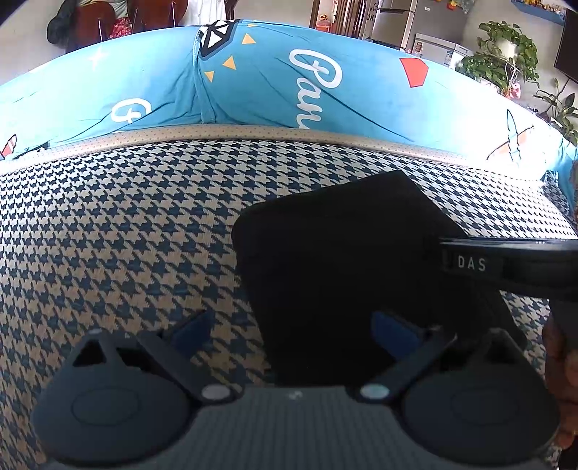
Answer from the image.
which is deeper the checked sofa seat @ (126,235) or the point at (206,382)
The checked sofa seat @ (126,235).
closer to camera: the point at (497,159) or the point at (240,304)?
The point at (240,304).
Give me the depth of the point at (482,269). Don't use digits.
Ten centimetres.
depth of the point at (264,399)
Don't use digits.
Six centimetres.
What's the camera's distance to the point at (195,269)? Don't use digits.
Twenty-one centimetres.
